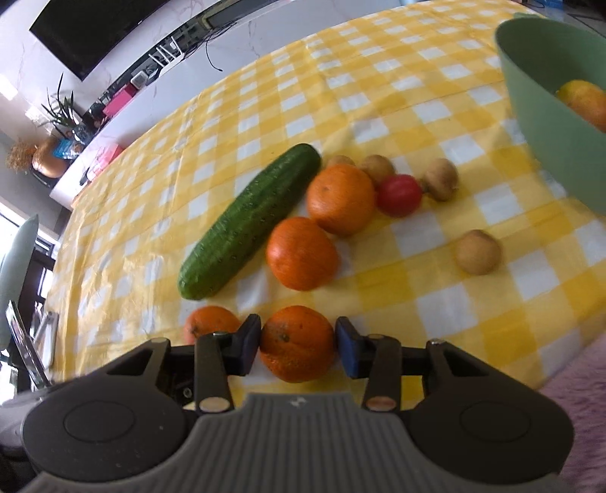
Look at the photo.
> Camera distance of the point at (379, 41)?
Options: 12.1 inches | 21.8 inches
12.1 inches
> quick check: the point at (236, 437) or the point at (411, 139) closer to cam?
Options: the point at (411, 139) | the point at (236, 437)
the point at (236, 437)
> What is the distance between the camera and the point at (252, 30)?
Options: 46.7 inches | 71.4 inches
46.7 inches
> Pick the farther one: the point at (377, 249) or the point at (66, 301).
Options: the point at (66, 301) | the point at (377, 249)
the point at (66, 301)
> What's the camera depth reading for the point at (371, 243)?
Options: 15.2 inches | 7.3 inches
7.3 inches
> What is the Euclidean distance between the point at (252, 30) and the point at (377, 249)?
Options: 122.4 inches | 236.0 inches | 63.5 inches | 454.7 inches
63.5 inches
